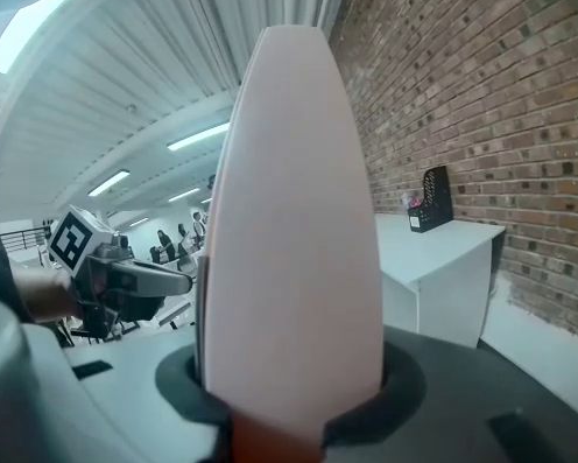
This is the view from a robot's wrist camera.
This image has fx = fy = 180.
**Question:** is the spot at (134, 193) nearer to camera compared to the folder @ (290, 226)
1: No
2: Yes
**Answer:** 1: No

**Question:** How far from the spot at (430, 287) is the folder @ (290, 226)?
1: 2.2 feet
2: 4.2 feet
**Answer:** 1: 2.2 feet

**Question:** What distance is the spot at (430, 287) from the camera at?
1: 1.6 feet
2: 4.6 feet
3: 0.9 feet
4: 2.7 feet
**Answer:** 1: 1.6 feet

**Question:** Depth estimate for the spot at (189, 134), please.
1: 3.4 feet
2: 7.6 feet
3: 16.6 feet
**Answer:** 2: 7.6 feet

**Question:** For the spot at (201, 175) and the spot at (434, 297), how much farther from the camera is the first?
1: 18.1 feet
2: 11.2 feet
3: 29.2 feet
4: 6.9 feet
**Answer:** 2: 11.2 feet

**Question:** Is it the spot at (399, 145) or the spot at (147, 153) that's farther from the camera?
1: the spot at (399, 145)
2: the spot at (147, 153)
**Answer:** 2: the spot at (147, 153)

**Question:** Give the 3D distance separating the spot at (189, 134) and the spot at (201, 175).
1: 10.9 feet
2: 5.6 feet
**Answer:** 2: 5.6 feet

